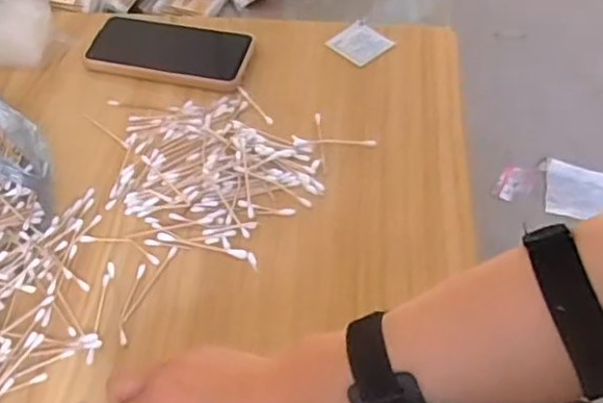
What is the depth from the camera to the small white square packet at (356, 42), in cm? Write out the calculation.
Edge pixels: (326, 42), (394, 43)
Physical size parallel to the image plane ≈ 6.8 cm
Size in pixels = √((394 − 326)² + (43 − 42)²) = 68 px
Focal length ≈ 650 px
Depth = focal length × physical size ÷ size in pixels = 650 × 6.8 ÷ 68 = 65.0 cm
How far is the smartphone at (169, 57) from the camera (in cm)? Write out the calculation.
Edge pixels: (92, 39), (247, 64)
Physical size parallel to the image plane ≈ 15.5 cm
Size in pixels = √((247 − 92)² + (64 − 39)²) = 157 px
Depth = focal length × physical size ÷ size in pixels = 650 × 15.5 ÷ 157 = 64.2 cm
